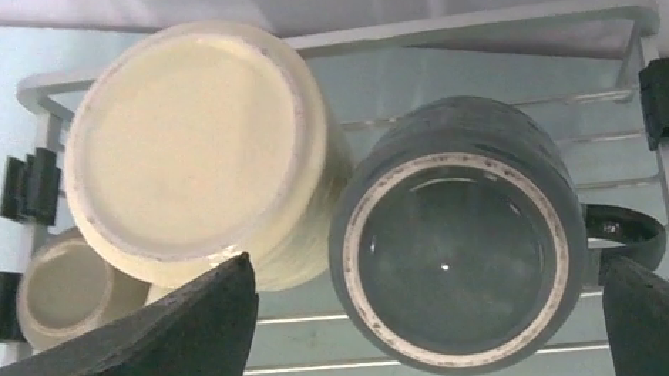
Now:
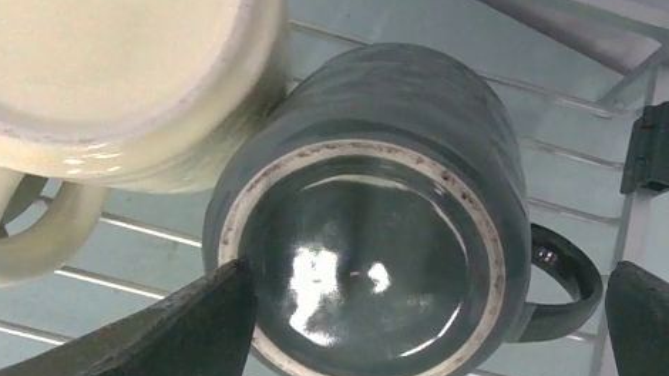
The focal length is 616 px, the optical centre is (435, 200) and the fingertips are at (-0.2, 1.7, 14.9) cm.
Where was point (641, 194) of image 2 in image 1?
[665, 144]
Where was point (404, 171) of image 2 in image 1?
[457, 170]
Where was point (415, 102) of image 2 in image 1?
[449, 122]
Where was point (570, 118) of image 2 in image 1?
[597, 111]
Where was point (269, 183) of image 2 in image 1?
[366, 213]
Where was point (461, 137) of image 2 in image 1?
[491, 134]
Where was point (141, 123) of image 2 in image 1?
[256, 219]
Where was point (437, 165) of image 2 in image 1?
[479, 157]
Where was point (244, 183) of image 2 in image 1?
[347, 220]
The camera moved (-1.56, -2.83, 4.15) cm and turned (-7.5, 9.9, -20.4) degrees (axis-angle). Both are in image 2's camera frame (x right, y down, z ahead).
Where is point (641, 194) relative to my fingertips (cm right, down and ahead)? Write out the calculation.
In image 1: (665, 144)
Lens distortion: small
With the camera's turn undone = (665, 144) rotated by (7.5, -9.9, 20.4) degrees = (573, 131)
Parallax in x = 573 - 641 = -68 px
Pixels from centre = 573 - 435 = 138 px
Depth = (focal length * move right - pixels from centre * move ahead) / parallax = (616 * (-1.56) - 138 * 4.15) / (-68) = (-960.96 - 572.7) / (-68) = -1533.66 / (-68) = 22.6 cm
Right of the camera = (x - centre x) * depth / focal length = (641 - 435) * 22.6 / 616 = 7.6 cm
Down from the camera = (y - centre y) * depth / focal length = (194 - 200) * 22.6 / 616 = -0.2 cm
Offset = (right, down, depth) - fingertips = (7.6, -0.2, 22.6) - (-0.2, 1.7, 14.9) = (7.8, -1.9, 7.7) cm
Between the fingers? no
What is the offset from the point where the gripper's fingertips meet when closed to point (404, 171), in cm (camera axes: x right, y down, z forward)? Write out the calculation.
In image 1: (457, 170)
Lens distortion: small
With the camera's turn undone = (457, 170) rotated by (7.5, -9.9, 20.4) degrees = (376, 80)
Parallax in y = 80 - 171 = -91 px
Pixels from centre = 80 - 200 = -120 px
Depth = (focal length * move down - pixels from centre * move ahead) / parallax = (616 * (-2.83) - (-120) * 4.15) / (-91) = (-1743.28 - (-498)) / (-91) = -1245.28 / (-91) = 13.7 cm
Right of the camera = (x - centre x) * depth / focal length = (404 - 435) * 13.7 / 616 = -0.7 cm
Down from the camera = (y - centre y) * depth / focal length = (171 - 200) * 13.7 / 616 = -0.6 cm
Offset = (right, down, depth) - fingertips = (-0.7, -0.6, 13.7) - (-0.2, 1.7, 14.9) = (-0.5, -2.3, -1.2) cm
Between the fingers? no
